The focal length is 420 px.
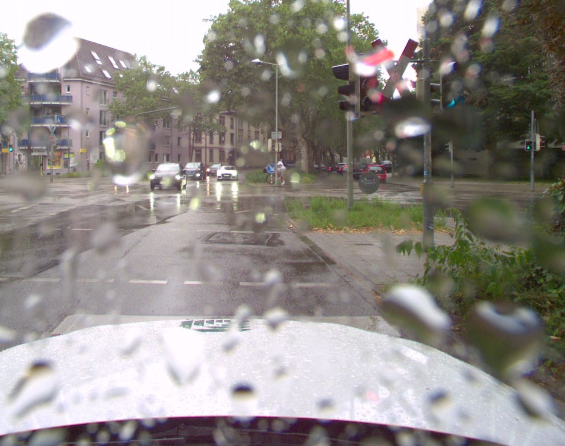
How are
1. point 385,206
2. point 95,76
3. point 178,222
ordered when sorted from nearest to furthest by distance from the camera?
point 178,222 → point 385,206 → point 95,76

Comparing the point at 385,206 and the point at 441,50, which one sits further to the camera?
the point at 385,206

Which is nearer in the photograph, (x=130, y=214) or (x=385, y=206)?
(x=385, y=206)

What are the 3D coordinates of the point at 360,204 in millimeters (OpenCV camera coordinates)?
(1969, -528, 11944)

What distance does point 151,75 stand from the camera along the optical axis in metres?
51.0

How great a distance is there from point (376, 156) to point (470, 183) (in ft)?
4.72

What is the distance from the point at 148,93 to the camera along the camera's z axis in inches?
1980

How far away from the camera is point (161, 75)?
51.6 meters

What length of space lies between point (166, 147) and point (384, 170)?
39679mm

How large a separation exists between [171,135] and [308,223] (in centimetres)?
6059

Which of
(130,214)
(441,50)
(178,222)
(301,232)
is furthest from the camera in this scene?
(130,214)

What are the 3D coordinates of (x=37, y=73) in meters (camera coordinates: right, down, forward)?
(-30.13, -17.72, 45.90)

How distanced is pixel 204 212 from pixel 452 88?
7.13 m

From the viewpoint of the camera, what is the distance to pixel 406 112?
7323 mm

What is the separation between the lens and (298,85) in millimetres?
36977

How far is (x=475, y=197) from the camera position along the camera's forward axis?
23.5 ft

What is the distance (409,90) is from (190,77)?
58.5 metres

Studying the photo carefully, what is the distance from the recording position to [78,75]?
156ft

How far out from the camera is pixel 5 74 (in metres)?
32.4

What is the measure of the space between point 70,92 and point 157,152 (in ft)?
56.8

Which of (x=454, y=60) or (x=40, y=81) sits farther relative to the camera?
(x=40, y=81)

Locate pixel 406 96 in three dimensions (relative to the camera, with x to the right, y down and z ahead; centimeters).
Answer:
(199, -208, 729)

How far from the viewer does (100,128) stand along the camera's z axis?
169ft
